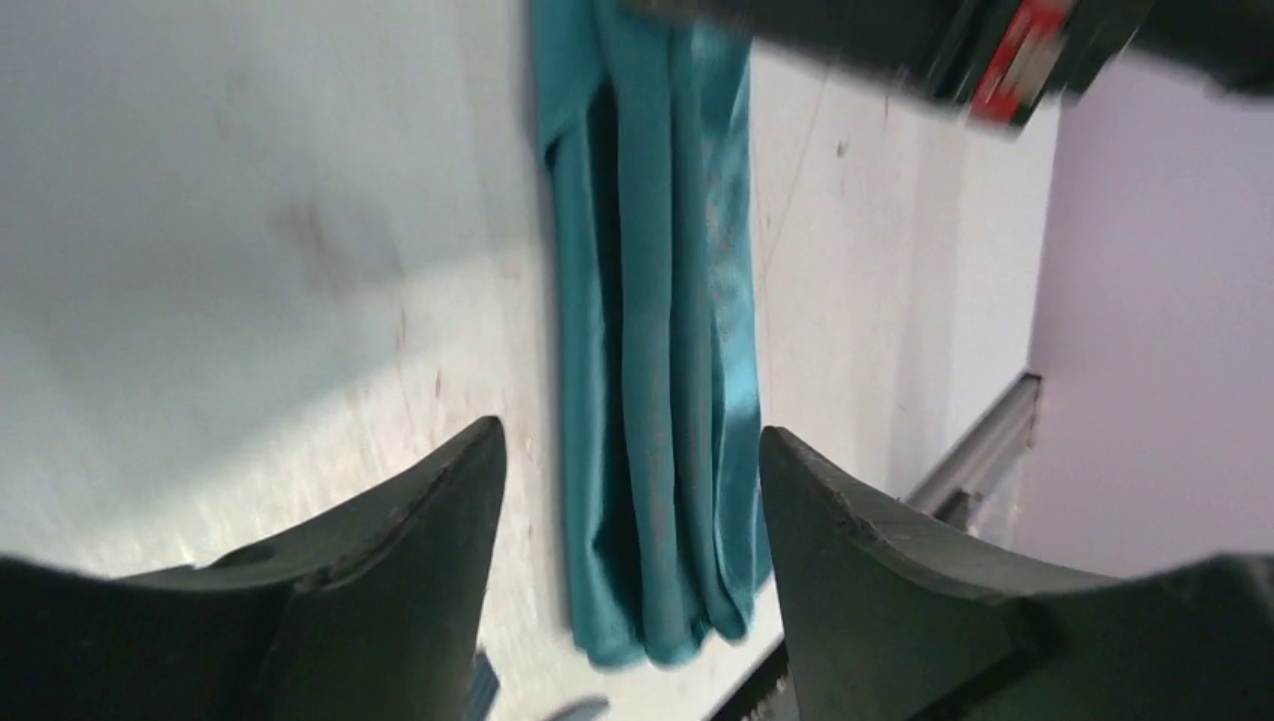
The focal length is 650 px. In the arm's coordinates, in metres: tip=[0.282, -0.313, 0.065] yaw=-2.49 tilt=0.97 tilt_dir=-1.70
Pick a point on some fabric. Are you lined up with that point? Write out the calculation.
Fabric: at (639, 78)
Going straight down, the gripper lands at: (492, 390)
Error right in the picture ≈ 0.032 m
Error up in the picture ≈ 0.085 m
Picture right, in the arm's axes = (cos(yaw), sin(yaw)) = (cos(-2.49), sin(-2.49)) = (-0.795, -0.606)
Picture up, in the arm's axes = (-sin(yaw), cos(yaw)) = (0.606, -0.795)
Move = error right × picture right + error up × picture up = 0.032 × (-0.795, -0.606) + 0.085 × (0.606, -0.795) = (0.026, -0.087) m
Target = tip + move = (0.282, -0.313) + (0.026, -0.087) = (0.308, -0.400) m
Length of the move = √(0.026² + (-0.087)²) = 0.091 m
Lined up (within 0.02 m)? 0.091 ≥ 0.02, so no
